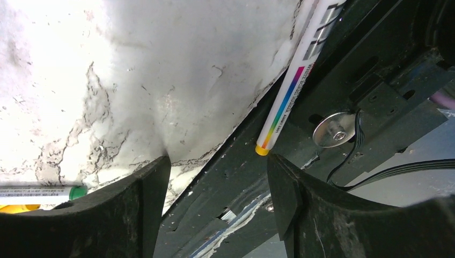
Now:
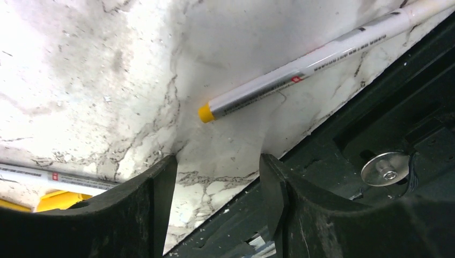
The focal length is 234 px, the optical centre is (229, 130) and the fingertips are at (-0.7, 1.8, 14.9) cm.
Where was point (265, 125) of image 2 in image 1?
[207, 103]
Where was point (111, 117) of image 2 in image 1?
[31, 119]
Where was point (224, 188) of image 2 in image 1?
[181, 172]
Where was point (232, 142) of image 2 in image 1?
[176, 125]
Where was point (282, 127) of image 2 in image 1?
[226, 102]
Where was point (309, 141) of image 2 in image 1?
[258, 113]
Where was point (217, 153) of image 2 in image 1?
[163, 139]
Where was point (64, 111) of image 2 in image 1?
out of view
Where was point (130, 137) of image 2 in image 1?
[63, 136]
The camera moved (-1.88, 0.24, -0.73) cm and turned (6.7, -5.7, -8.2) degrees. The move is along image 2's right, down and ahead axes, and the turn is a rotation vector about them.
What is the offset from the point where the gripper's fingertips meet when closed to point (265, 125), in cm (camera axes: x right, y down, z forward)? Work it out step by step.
Same point in image 1: (207, 103)
Lens distortion: small
Without the rotation = (207, 103) rotated by (-6.7, 5.7, 8.2) degrees = (232, 129)
Disparity in x = 232 - 265 = -33 px
Pixels from centre = 232 - 229 = 3 px
Depth = (focal length * move right - pixels from centre * move ahead) / disparity = (234 * (-1.88) - 3 * (-0.73)) / (-33) = (-439.92 - (-2.19)) / (-33) = -437.73 / (-33) = 13.3 cm
Right of the camera = (x - centre x) * depth / focal length = (265 - 229) * 13.3 / 234 = 2.0 cm
Down from the camera = (y - centre y) * depth / focal length = (125 - 130) * 13.3 / 234 = -0.3 cm
Offset = (right, down, depth) - fingertips = (2.0, -0.3, 13.3) - (-0.7, 1.8, 14.9) = (2.7, -2.1, -1.6) cm
Would closing now pinch that exact spot? no
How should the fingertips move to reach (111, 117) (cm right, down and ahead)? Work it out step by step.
Same point in image 1: (31, 119)
Lens distortion: small
Without the rotation = (31, 119) rotated by (-6.7, 5.7, 8.2) degrees = (70, 122)
Disparity in x = 70 - 111 = -41 px
Pixels from centre = 70 - 229 = -159 px
Depth = (focal length * move right - pixels from centre * move ahead) / disparity = (234 * (-1.88) - (-159) * (-0.73)) / (-41) = (-439.92 - 116.07) / (-41) = -555.99 / (-41) = 13.6 cm
Right of the camera = (x - centre x) * depth / focal length = (111 - 229) * 13.6 / 234 = -6.9 cm
Down from the camera = (y - centre y) * depth / focal length = (117 - 130) * 13.6 / 234 = -0.8 cm
Offset = (right, down, depth) - fingertips = (-6.9, -0.8, 13.6) - (-0.7, 1.8, 14.9) = (-6.2, -2.6, -1.3) cm
Would closing now pinch that exact spot? no
